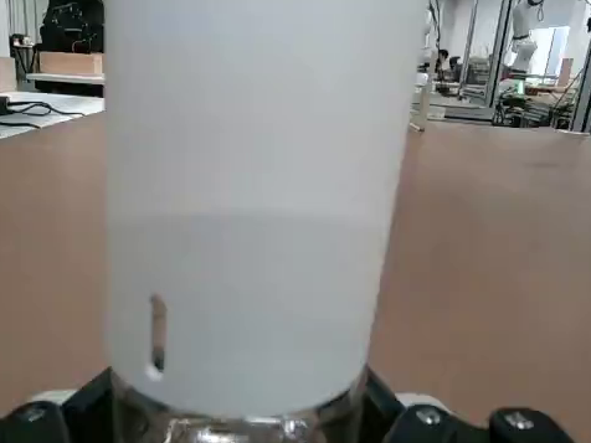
Depth of the point at (x=273, y=46) from the viewer in centimetres? Answer in JSON.
Answer: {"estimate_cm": 7.6}
the depth at the point at (x=387, y=10) in centimetres? Answer in JSON.
Answer: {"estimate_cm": 8.1}
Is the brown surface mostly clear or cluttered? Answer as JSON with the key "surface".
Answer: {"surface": "mostly clear"}
How far does the point located at (x=258, y=143) lie from the point of view of this shot in centimetres? Answer in JSON.
Answer: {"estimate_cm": 8.1}
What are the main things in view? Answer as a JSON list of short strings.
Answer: ["whitish cylindrical object", "black gripper parts with screws", "brown tabletop", "black cables", "white robot arm in the background", "metal frame posts"]
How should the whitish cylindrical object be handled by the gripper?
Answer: Hold it around its sides with a gentle, even grip so that it doesn't get squashed or slip.
Please tell me the depth of the point at (x=261, y=258) as seen from the camera. Report lengths in centimetres. Answer in JSON.
Answer: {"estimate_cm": 8.8}
